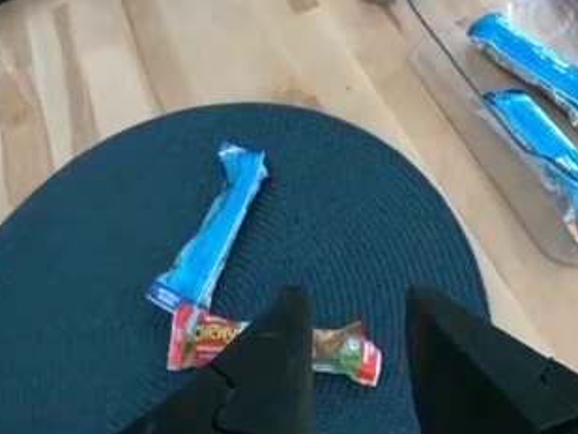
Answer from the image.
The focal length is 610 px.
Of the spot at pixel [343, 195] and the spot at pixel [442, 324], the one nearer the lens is the spot at pixel [442, 324].
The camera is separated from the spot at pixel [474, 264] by 38.1cm.
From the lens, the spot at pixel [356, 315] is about 38.2cm away.
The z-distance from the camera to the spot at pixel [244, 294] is 40.6cm.
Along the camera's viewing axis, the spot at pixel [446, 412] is 8.4cm out.
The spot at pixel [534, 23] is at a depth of 47.6cm.
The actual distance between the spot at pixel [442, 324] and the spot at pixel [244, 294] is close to 32.6cm.
